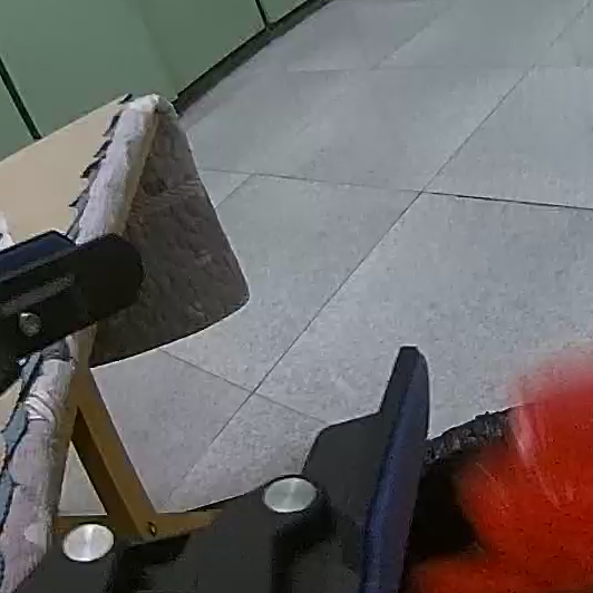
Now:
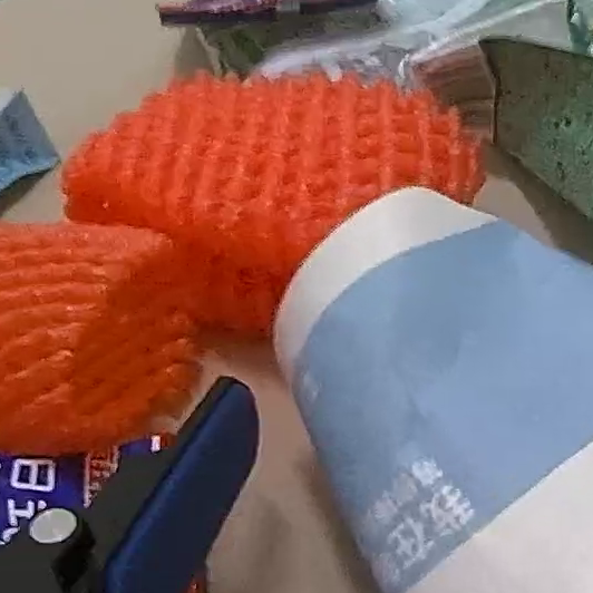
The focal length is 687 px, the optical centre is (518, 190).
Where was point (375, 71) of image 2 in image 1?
out of view
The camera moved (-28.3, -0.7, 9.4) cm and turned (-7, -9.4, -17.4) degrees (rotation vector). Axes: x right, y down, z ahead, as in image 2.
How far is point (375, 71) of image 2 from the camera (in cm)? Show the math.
Same point in image 1: out of view, so can't triangulate
Depth ≈ 22.8 cm
